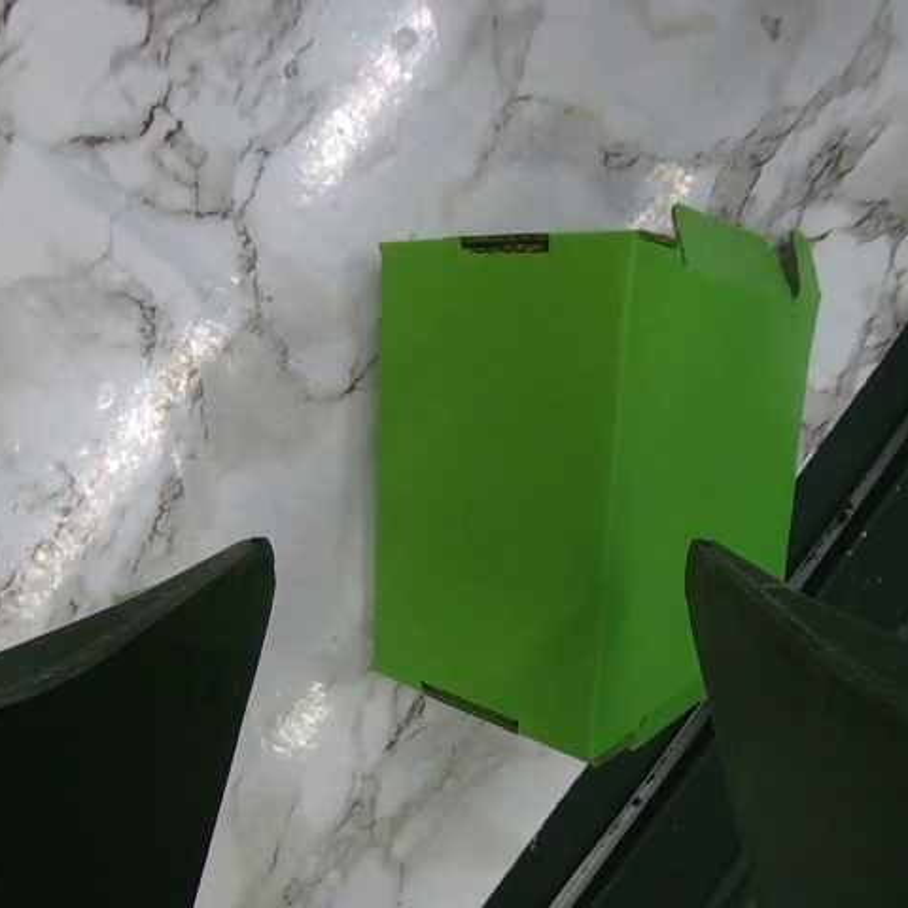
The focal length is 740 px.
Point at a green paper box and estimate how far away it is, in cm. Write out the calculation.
Location: (593, 392)
Edges: (589, 761), (601, 233)
Apparent size = √((601 - 589)² + (761 - 233)²) = 528 px
Actual size ≈ 12.5 cm
Distance from the camera = focal length × actual size / apparent size = 740 × 12.5 / 528 = 17.5 cm
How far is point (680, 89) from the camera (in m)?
0.237
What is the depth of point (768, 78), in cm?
24.4
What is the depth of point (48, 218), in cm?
20.0
